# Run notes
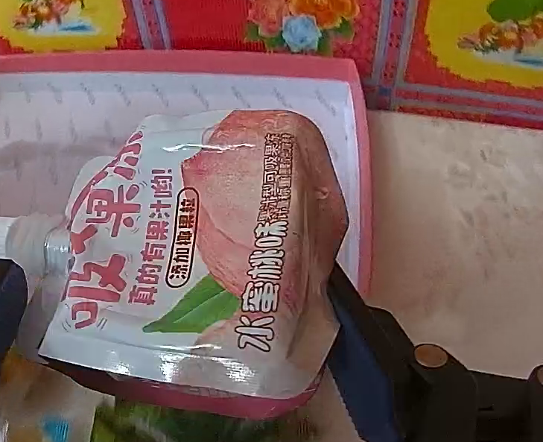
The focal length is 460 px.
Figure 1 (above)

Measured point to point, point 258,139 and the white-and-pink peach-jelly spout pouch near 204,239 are 2.7cm apart.
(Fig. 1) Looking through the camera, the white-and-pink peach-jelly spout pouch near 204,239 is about 9.5cm away.
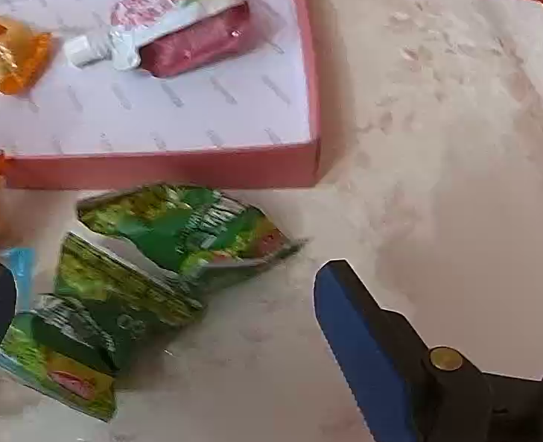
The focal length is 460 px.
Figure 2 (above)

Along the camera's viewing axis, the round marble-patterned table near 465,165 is 19.6cm out.
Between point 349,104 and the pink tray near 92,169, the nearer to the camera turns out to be the pink tray near 92,169.
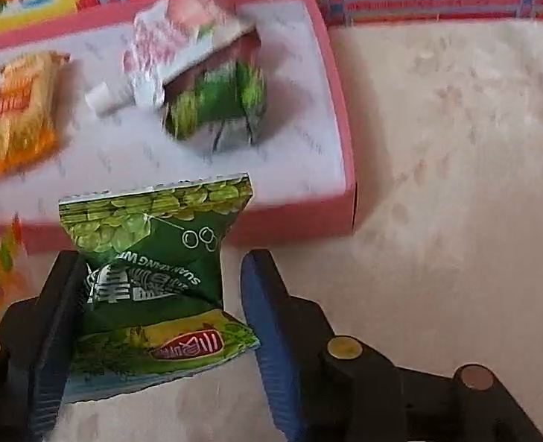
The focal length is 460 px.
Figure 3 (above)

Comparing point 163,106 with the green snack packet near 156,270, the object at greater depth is point 163,106.
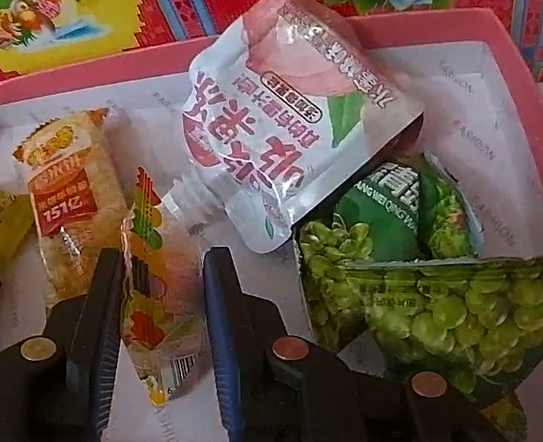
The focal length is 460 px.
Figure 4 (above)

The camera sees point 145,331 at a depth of 10.2cm.
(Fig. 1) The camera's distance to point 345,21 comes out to 23.9cm.
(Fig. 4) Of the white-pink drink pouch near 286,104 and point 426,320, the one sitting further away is the white-pink drink pouch near 286,104.
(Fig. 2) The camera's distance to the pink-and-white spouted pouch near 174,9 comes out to 20.0cm.
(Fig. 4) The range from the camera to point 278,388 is 7.9cm.
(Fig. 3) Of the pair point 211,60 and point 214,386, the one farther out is point 211,60.
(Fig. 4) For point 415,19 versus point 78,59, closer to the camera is point 415,19.
